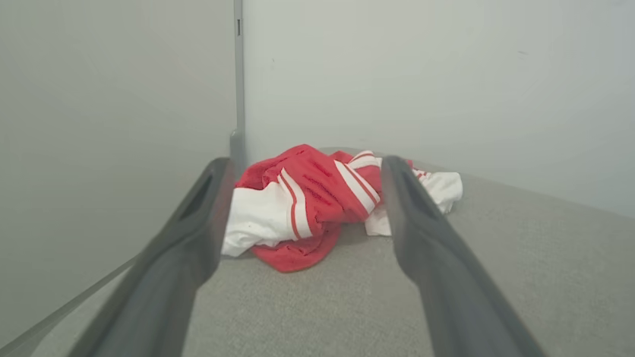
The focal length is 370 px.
Input: Say which is nearer to the lens: the spot at column 147, row 118 or the spot at column 46, row 57. Reply in plain English.
Output: The spot at column 46, row 57 is nearer the lens.
Input: I want the one farther from the camera, the spot at column 124, row 30 or the spot at column 595, row 307. Reply in plain English.
Output: The spot at column 124, row 30, I'd say.
Input: Quick one: depth of the spot at column 467, row 131? Reply in plain English.
Output: Maybe 70.7 centimeters.
Input: I'm wondering how far the spot at column 595, row 307 is from the spot at column 147, row 118. Reply in plain English.
Output: Somewhere around 75.1 centimeters.
Input: How far back from the lens is the spot at column 444, row 334? Reply in plain English.
Output: Its depth is about 6.7 centimeters.
